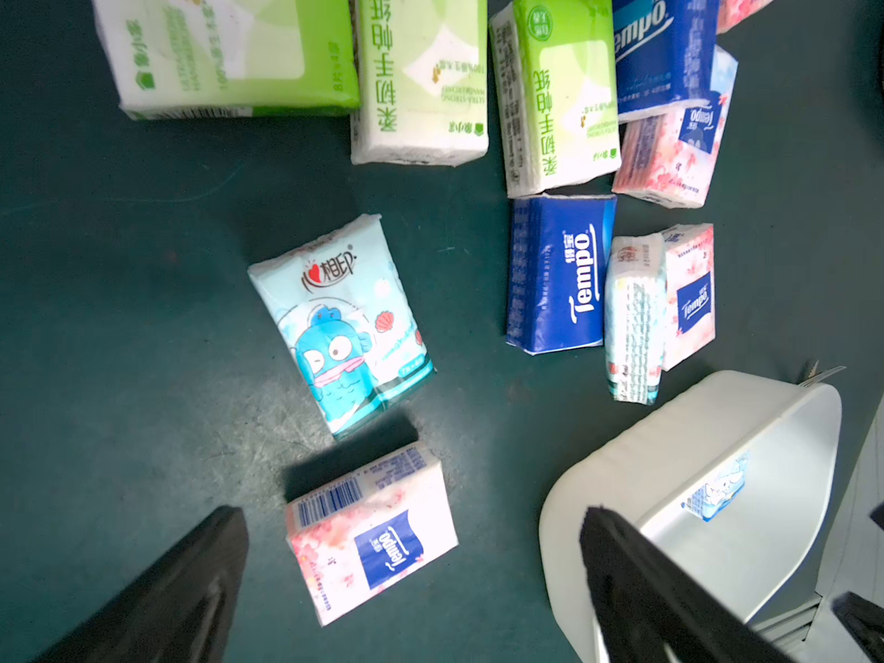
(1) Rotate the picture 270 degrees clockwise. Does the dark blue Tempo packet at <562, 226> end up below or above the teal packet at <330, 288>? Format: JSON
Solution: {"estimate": "above"}
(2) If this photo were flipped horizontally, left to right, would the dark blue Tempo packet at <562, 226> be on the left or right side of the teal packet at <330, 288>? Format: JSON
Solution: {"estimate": "left"}
